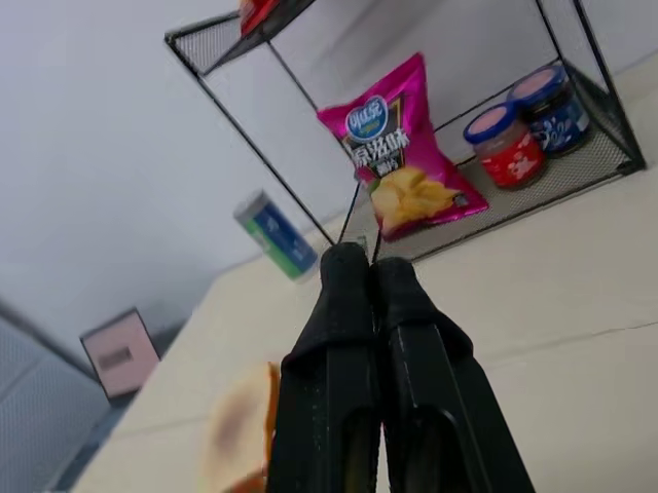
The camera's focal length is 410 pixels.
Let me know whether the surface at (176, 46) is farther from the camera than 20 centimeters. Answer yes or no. Yes
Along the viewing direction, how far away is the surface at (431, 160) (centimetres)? 43.5 centimeters
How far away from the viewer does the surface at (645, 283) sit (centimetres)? 26.6 centimeters
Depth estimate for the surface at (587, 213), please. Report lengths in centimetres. 34.9 centimeters
